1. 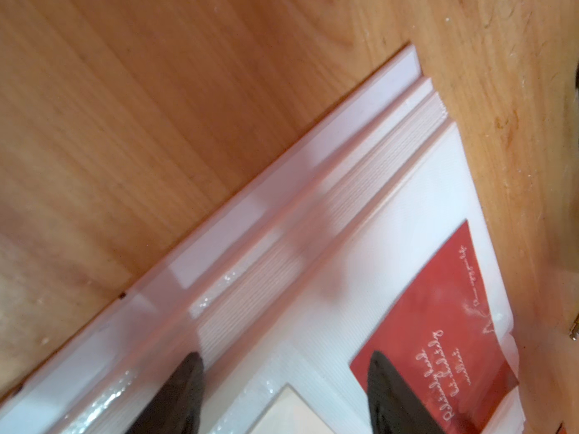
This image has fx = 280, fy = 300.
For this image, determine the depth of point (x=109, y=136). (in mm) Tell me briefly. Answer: 79mm or so.
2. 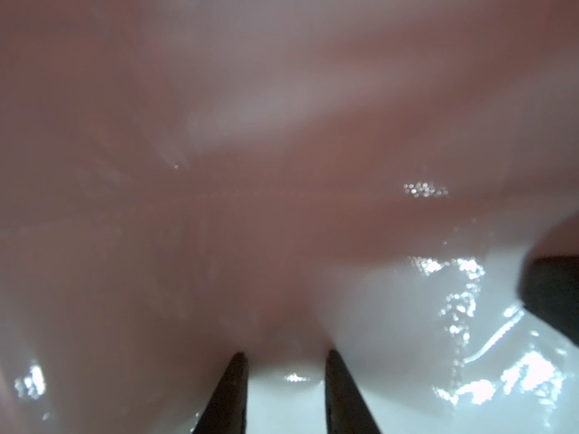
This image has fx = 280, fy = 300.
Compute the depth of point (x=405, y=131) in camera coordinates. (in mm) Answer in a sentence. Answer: I'd estimate 70mm.
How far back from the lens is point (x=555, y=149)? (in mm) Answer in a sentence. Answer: That's 68mm.
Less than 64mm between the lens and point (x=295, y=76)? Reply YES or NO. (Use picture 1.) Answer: NO
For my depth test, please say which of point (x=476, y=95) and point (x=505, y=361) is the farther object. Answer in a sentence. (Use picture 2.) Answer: Point (x=505, y=361) sits farther back.
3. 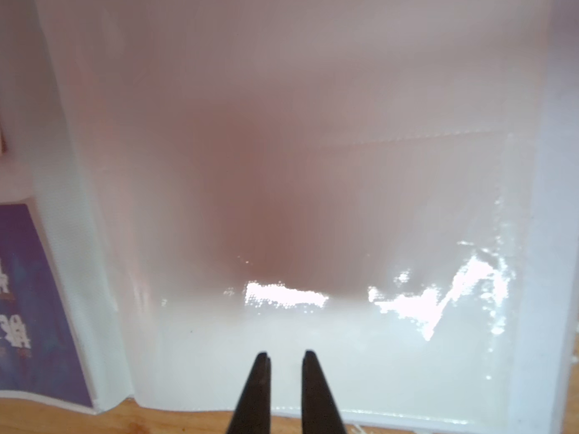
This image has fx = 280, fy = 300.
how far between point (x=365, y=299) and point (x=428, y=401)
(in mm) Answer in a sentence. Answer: I get 56mm.
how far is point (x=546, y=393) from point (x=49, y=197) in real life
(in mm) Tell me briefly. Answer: About 232mm apart.
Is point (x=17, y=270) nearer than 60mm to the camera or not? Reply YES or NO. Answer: NO
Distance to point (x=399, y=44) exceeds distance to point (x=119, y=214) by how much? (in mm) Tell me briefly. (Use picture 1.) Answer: Just about 42mm.
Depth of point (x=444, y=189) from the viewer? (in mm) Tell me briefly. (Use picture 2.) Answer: 72mm, roughly.
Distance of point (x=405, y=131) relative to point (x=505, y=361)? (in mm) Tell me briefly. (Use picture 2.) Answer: Close to 74mm.
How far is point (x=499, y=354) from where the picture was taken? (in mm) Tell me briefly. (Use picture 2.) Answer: Depth: 88mm.
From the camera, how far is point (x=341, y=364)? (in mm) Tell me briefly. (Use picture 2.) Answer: Approximately 88mm.
